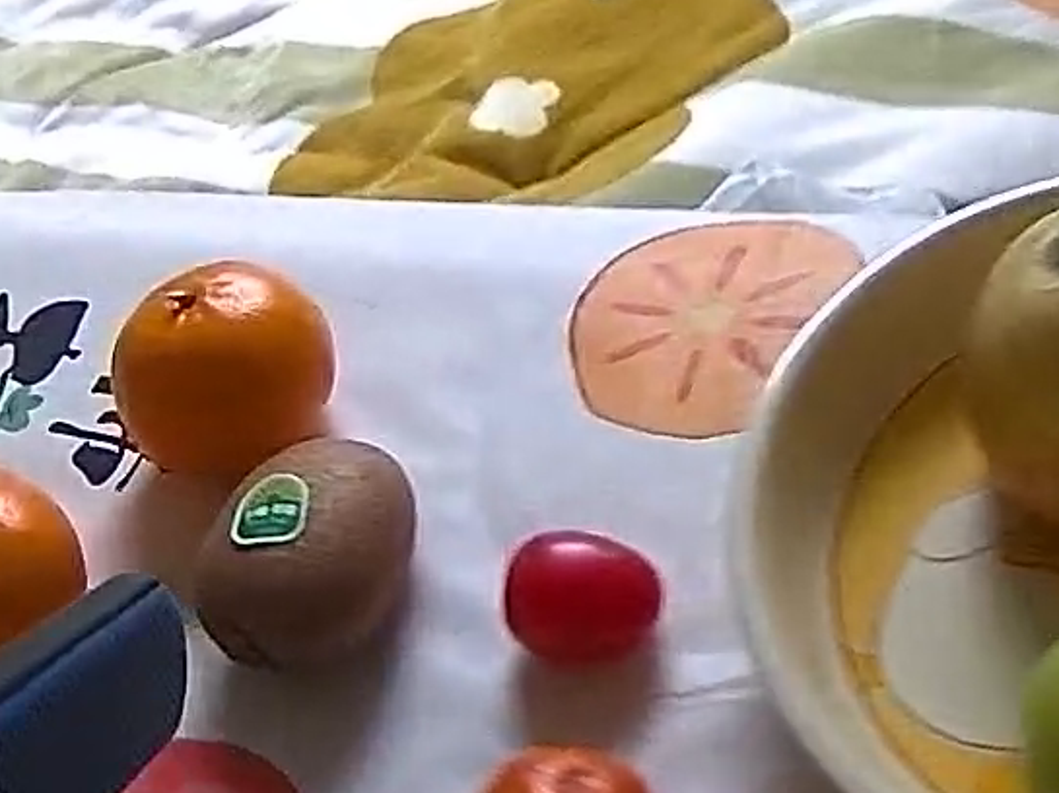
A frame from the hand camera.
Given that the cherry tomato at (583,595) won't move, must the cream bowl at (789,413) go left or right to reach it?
left

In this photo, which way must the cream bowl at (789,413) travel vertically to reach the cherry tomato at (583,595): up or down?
down

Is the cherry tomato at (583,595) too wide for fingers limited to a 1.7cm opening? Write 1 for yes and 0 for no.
1

